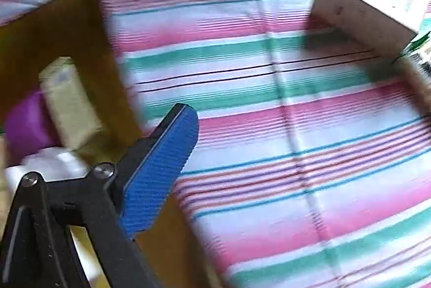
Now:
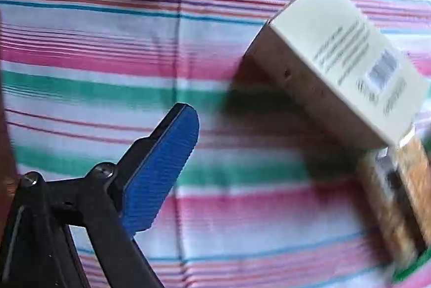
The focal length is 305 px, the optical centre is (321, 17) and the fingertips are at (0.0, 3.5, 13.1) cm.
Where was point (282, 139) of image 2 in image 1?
[346, 58]
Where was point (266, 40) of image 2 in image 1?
out of view
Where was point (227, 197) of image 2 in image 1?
[319, 101]
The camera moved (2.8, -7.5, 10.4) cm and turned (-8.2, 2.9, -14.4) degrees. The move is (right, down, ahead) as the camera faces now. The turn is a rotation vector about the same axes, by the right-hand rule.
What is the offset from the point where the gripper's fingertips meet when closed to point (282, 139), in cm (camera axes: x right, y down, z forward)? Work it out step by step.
Match in image 1: (346, 58)
Lens distortion: small
Without the rotation = (346, 58) rotated by (8.2, -2.9, 14.4) degrees = (325, 17)
Parallax in y = 17 - 139 = -122 px
Pixels from centre = 17 - 17 = 0 px
Depth = (focal length · move down - pixels from centre · move ahead) / parallax = (305 · (-7.5) - 0 · 10.4) / (-122) = (-2287.5 - 0) / (-122) = -2287.5 / (-122) = 18.8 cm
Right of the camera ≈ -2.6 cm
Down from the camera ≈ 8.0 cm
Offset = (right, down, depth) - fingertips = (-2.6, 8.0, 18.8) - (0.0, 3.5, 13.1) = (-2.6, 4.5, 5.7) cm
Between the fingers? no
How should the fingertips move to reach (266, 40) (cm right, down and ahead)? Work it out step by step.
Match in image 1: out of view, so can't triangulate
Depth by eye ≈ 16.5 cm
Right of the camera = (x - centre x) · depth / focal length = (266 - 321) · 16.5 / 305 = -3.0 cm
Down from the camera = (y - centre y) · depth / focal length = (40 - 17) · 16.5 / 305 = 1.2 cm
Offset = (right, down, depth) - fingertips = (-3.0, 1.2, 16.5) - (0.0, 3.5, 13.1) = (-3.0, -2.3, 3.4) cm
Between the fingers? no
